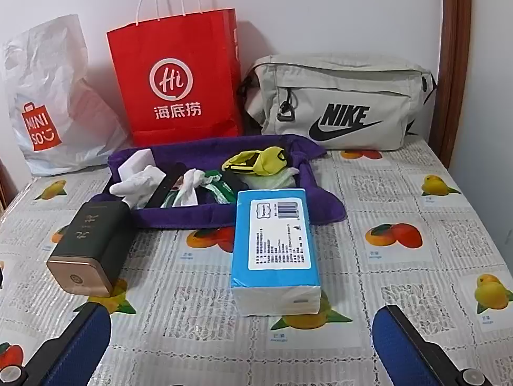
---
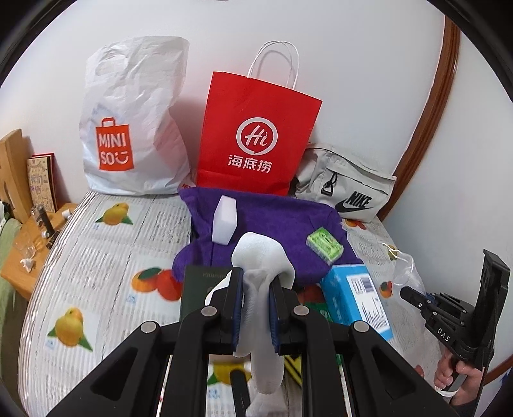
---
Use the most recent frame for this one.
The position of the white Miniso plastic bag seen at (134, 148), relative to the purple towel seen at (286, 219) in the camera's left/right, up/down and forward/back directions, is 280 mm left, 120 mm up and 178 mm back.
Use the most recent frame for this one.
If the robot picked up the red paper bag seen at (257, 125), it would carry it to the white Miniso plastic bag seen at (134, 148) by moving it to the left in the frame.
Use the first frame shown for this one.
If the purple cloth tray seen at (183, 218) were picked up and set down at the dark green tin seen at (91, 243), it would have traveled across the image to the left.
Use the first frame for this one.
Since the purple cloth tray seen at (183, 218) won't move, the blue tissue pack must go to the left in the image to meet it.
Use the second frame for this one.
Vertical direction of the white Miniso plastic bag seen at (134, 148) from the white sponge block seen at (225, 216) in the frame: up
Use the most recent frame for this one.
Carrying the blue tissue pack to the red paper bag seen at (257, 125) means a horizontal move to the left in the frame.
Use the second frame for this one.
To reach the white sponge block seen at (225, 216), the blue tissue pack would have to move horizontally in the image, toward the left.
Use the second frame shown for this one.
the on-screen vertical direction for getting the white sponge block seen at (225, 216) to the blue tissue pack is down
